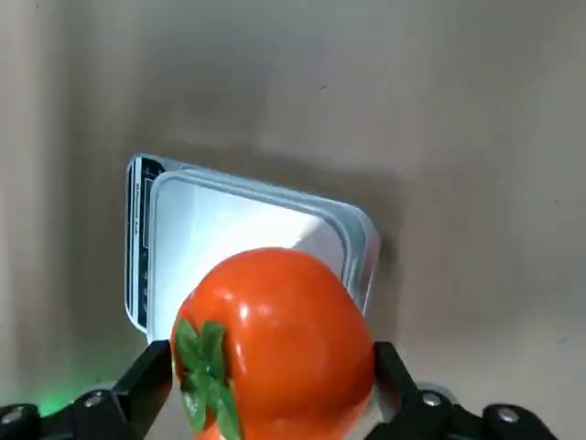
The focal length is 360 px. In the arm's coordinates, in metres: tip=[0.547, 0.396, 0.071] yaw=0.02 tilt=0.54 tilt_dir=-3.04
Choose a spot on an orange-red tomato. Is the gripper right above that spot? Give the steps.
Orange-red tomato: pixel (299, 346)
Spot straight below the gripper: (274, 345)
Error right in the image ~ 0.026 m
Error up in the image ~ 0.017 m
Image right, in the arm's axes = (cos(yaw), sin(yaw)) = (cos(0.02), sin(0.02)) = (1.000, 0.020)
Image up, in the arm's axes = (-sin(yaw), cos(yaw)) = (-0.020, 1.000)
Move = error right * image right + error up * image up = 0.026 * (1.000, 0.020) + 0.017 * (-0.020, 1.000) = (0.026, 0.018) m
Target = tip + move = (0.547, 0.396) + (0.026, 0.018) = (0.573, 0.414) m
Distance to move = sqrt(0.026**2 + 0.018**2) = 0.032 m
Lined up (within 0.02 m)? 0.032 >= 0.02, so no
